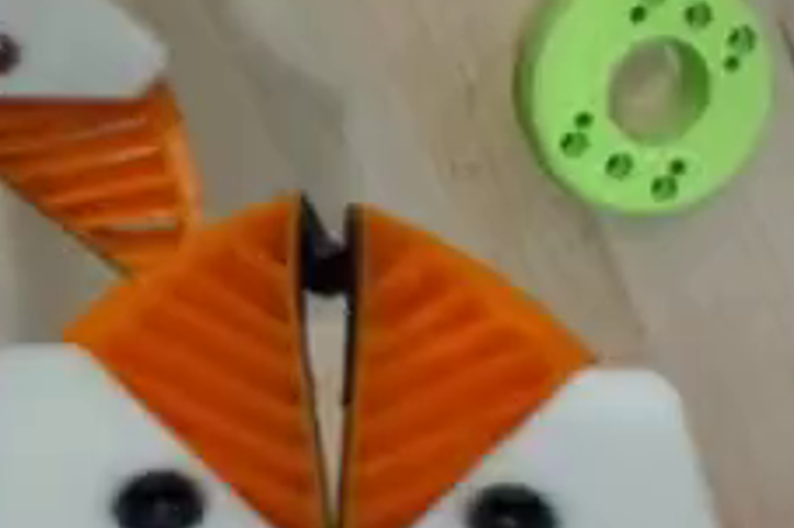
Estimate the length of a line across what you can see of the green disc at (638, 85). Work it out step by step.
Real span: about 9.0 cm
Opposite edges: (519, 85), (771, 85)
Span in the image = 771 - 519 = 252 px
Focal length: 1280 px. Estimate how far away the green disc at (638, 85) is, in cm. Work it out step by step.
Depth = focal length * real span / span in the image = 1280 * 9.0 / 252 = 45.7 cm
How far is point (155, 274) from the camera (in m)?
0.176
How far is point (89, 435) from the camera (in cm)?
15.0
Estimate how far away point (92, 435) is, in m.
0.150
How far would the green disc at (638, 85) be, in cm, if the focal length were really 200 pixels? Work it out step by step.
Depth = focal length * real span / span in the image = 200 * 9.0 / 252 = 7.1 cm
